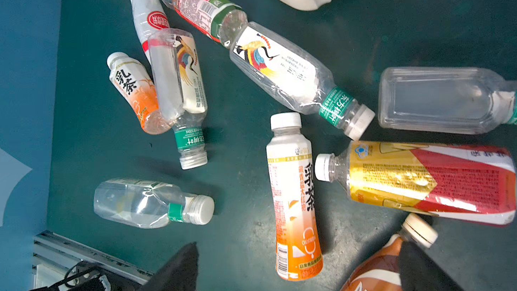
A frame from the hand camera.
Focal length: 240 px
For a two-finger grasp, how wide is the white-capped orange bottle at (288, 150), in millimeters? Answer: 50 millimeters
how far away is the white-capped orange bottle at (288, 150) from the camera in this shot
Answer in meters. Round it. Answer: 0.29 meters
